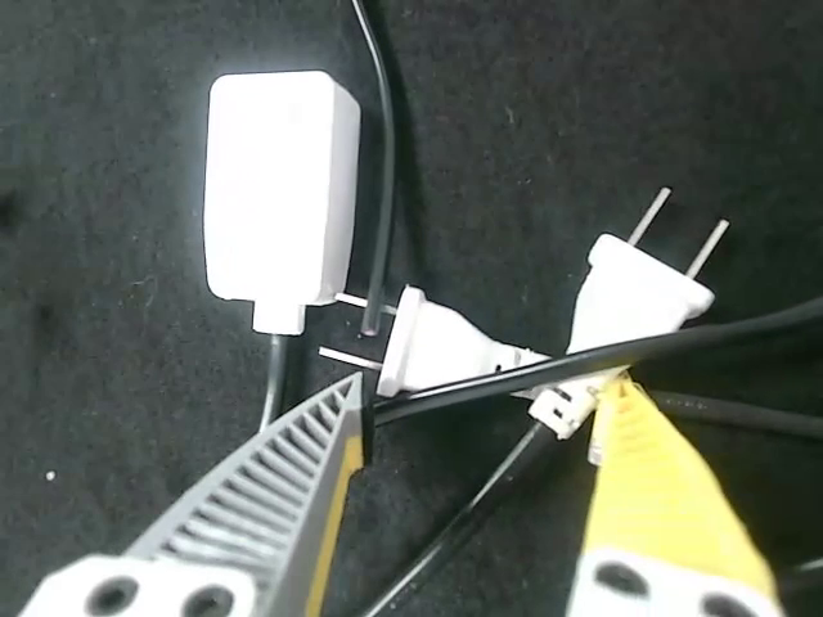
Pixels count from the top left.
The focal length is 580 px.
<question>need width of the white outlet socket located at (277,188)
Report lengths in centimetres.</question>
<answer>Around 3.3 cm across.</answer>
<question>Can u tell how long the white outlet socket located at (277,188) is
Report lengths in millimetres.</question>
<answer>Roughly 57 mm at its longest.</answer>
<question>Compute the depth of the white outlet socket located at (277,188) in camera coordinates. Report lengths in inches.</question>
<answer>5.0 in.</answer>
